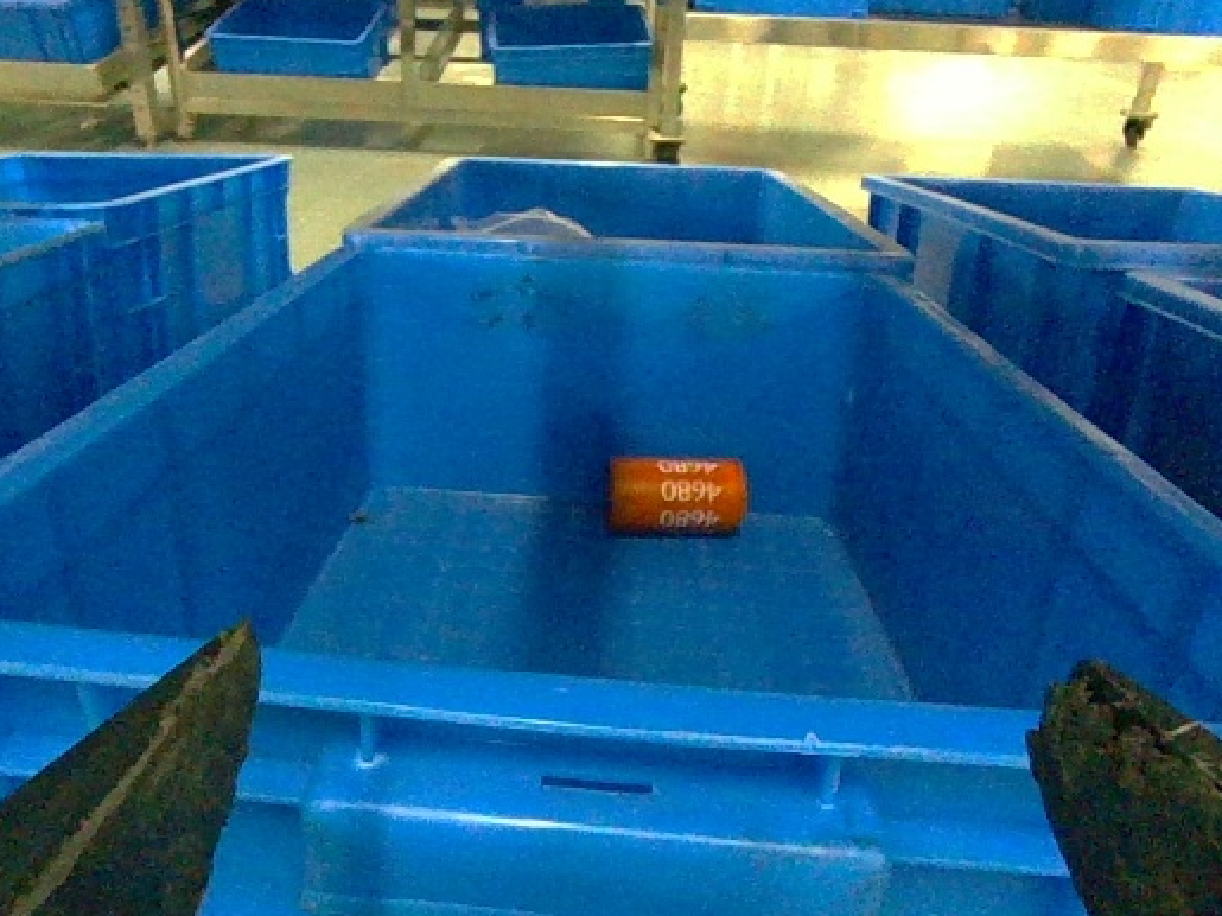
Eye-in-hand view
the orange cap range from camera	54.1 cm.
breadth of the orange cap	4.4 cm.
